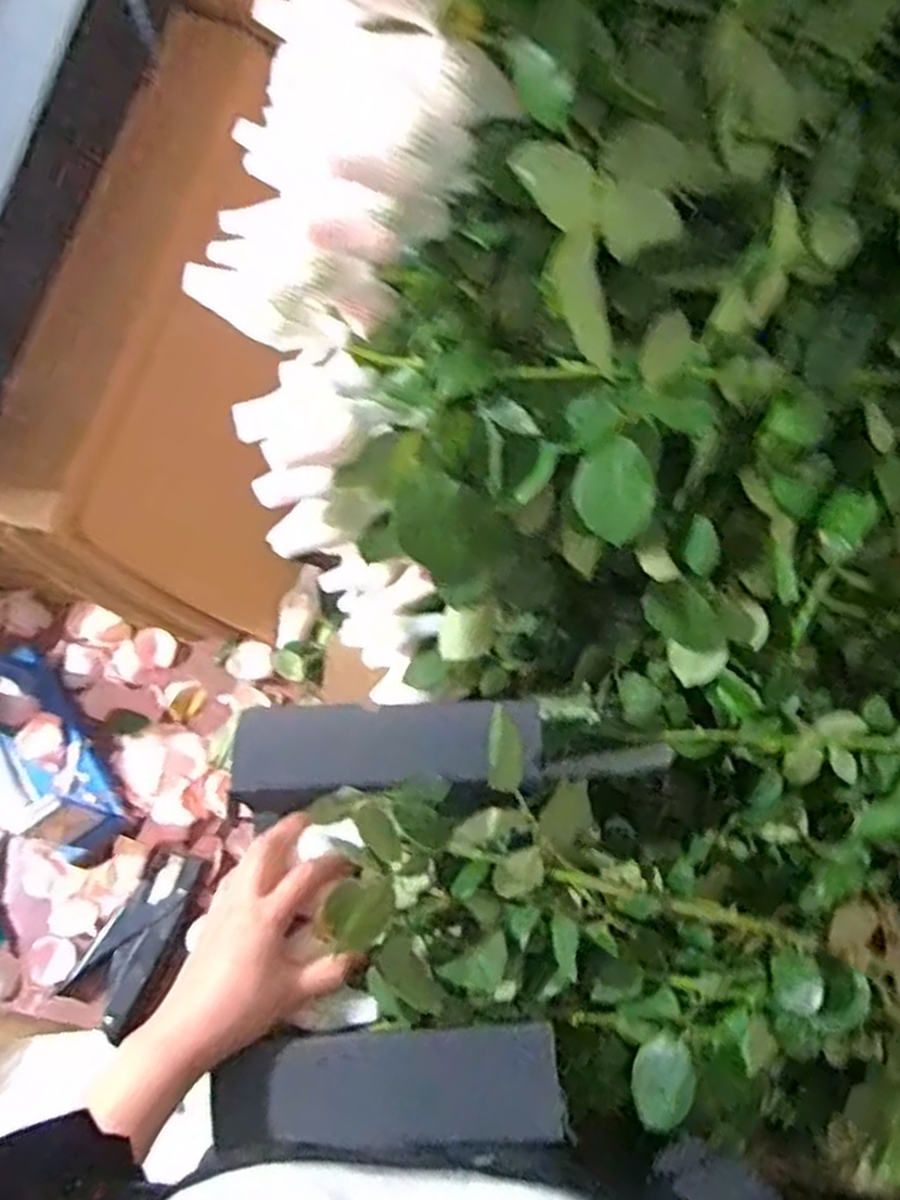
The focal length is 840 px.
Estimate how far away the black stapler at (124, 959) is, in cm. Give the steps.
Endpoints: (211, 868), (100, 1024)
Real span ≈ 15.9 cm
Span in the image = √((211 - 100)² + (1024 - 868)²) = 191 px
Depth = focal length · real span / span in the image = 840 · 15.9 / 191 = 69.9 cm
